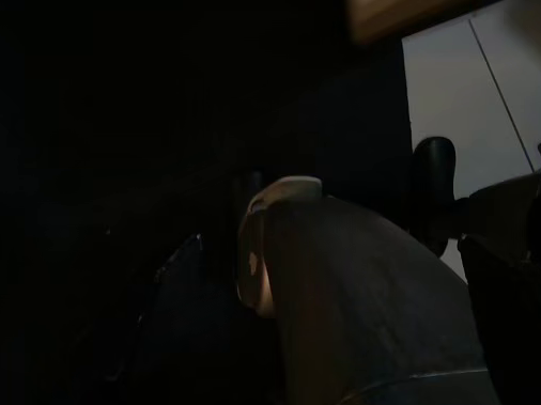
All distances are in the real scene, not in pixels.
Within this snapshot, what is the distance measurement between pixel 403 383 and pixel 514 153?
642 millimetres

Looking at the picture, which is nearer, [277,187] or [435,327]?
[435,327]

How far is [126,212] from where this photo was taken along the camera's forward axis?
0.579 m

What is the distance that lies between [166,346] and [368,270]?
8.7 centimetres

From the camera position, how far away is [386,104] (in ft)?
1.966

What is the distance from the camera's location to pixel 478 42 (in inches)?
24.15

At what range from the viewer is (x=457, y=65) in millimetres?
606

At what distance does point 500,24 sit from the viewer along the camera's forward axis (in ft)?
2.039

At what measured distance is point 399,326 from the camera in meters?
0.124

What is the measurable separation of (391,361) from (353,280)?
0.037 meters

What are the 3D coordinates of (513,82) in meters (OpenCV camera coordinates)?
(0.375, -0.185, 0.627)

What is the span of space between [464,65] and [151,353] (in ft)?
2.152

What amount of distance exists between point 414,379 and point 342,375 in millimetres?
20

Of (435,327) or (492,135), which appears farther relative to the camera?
(492,135)

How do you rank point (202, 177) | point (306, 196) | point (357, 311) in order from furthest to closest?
point (202, 177) > point (306, 196) > point (357, 311)

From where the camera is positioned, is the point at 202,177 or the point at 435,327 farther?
the point at 202,177

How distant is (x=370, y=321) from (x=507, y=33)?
0.666 meters

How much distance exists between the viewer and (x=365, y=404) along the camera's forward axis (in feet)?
0.349

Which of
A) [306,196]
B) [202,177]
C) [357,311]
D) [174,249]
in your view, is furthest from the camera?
[202,177]

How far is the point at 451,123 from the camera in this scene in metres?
0.616

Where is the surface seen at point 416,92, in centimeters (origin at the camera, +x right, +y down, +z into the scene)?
(21.3, -16.1, 60.7)

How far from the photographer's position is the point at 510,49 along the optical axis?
2.048 feet

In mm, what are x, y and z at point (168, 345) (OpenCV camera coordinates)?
(-19, 27, 83)
